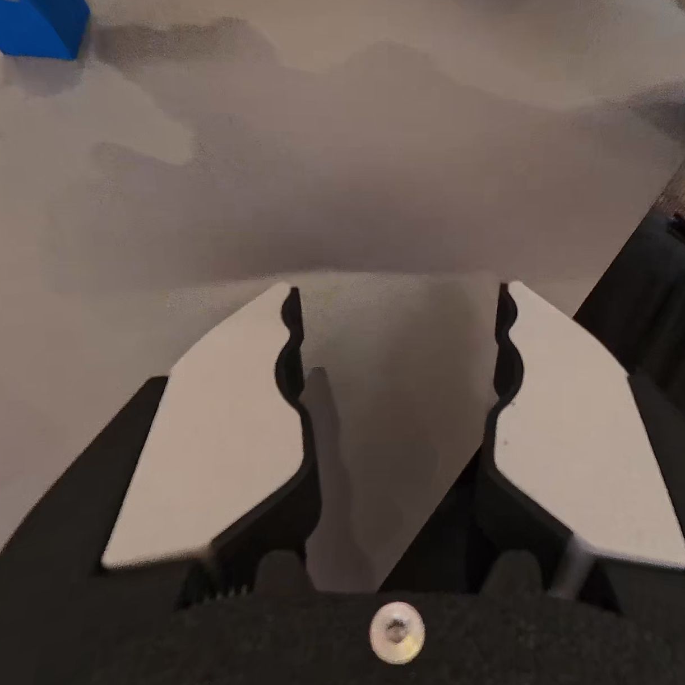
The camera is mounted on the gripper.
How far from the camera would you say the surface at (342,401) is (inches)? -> Around 6.9 in.
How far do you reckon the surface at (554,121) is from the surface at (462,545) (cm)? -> Around 19.3 cm.
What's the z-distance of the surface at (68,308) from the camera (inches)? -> Around 7.5 in.
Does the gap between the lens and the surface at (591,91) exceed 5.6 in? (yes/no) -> Yes.
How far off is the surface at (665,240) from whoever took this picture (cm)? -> Around 32.9 cm.
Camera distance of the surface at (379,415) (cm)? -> Around 17.3 cm.
